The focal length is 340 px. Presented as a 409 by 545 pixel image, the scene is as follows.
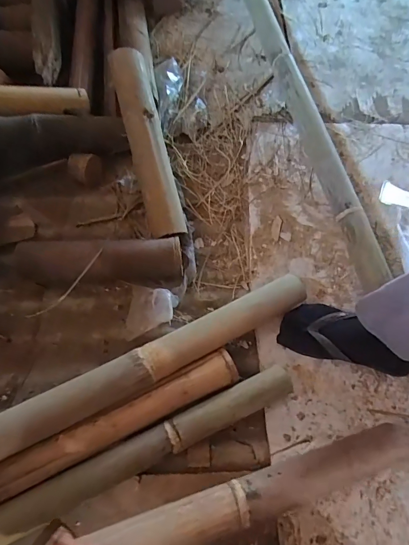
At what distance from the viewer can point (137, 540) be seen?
400 millimetres

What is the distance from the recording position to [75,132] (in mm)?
711

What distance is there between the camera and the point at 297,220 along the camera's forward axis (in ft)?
2.471

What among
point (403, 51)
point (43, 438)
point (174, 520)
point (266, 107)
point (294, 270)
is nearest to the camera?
point (174, 520)

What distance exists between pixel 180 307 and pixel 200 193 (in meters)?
0.269

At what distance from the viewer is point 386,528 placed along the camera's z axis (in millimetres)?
533

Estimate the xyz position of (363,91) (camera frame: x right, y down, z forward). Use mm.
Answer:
(443, -505, 943)

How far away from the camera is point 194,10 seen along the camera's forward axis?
102.6 cm

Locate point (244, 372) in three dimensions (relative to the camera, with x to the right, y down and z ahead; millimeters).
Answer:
(73, 184, 620)

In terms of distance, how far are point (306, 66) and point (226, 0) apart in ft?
1.242

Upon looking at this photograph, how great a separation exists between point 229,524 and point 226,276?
417mm

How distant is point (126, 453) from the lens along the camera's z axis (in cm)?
50.5

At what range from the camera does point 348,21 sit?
1041mm

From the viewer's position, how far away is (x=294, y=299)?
2.081 feet

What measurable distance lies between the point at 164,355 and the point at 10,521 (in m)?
0.301

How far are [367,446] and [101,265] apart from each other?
1.762 ft

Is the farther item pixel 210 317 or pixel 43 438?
pixel 210 317

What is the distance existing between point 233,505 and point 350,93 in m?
1.005

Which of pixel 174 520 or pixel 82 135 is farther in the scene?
pixel 82 135

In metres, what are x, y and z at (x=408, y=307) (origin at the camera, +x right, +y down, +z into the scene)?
(0.270, 0.046, 0.448)

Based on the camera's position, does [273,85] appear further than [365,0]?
No

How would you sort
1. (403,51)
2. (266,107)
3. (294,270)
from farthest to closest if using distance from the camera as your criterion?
1. (403,51)
2. (266,107)
3. (294,270)

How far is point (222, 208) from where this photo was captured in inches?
28.97
